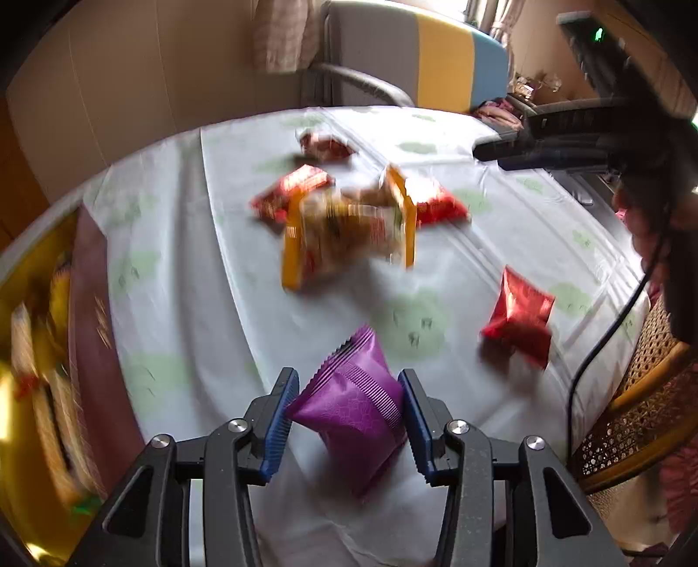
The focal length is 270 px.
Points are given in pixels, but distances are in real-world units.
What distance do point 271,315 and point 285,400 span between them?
75 millimetres

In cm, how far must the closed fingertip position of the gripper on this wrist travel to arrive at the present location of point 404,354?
4.3

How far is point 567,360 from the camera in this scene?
16.3 centimetres

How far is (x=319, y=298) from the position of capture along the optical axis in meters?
0.170

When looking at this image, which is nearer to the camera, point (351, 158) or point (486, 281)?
point (486, 281)

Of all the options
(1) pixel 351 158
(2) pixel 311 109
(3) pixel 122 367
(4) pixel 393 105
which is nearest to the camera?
(3) pixel 122 367

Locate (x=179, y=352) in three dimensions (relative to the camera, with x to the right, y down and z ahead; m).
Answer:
(-0.104, 0.030, 0.141)

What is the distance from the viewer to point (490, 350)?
0.162m

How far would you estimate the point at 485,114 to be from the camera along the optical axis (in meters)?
0.998

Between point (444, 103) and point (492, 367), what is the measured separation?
1.343 m

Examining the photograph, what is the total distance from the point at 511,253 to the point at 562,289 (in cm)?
6.8

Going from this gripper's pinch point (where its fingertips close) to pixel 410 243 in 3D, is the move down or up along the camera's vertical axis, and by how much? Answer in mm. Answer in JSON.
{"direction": "up", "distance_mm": 72}

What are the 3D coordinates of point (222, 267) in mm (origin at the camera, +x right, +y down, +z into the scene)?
(-89, -27, 175)

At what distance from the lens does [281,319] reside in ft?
0.522

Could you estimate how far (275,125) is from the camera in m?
0.310

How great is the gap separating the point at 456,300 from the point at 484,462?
0.138m

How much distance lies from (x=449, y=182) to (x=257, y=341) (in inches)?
10.61

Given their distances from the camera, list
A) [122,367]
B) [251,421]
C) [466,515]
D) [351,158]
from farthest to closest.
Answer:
[351,158], [122,367], [251,421], [466,515]

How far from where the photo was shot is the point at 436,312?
17.4 cm

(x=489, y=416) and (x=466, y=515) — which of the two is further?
(x=489, y=416)

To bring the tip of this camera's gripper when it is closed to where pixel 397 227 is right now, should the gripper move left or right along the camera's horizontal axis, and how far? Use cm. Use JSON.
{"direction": "right", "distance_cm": 3.2}

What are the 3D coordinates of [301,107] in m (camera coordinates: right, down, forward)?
(-0.217, -0.929, 1.005)

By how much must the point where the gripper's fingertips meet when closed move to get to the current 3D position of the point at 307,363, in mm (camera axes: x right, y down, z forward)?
(-22, -2, 16)

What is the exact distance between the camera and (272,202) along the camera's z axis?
19.7cm

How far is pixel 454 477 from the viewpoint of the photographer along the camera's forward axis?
62 millimetres

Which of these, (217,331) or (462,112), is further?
(462,112)
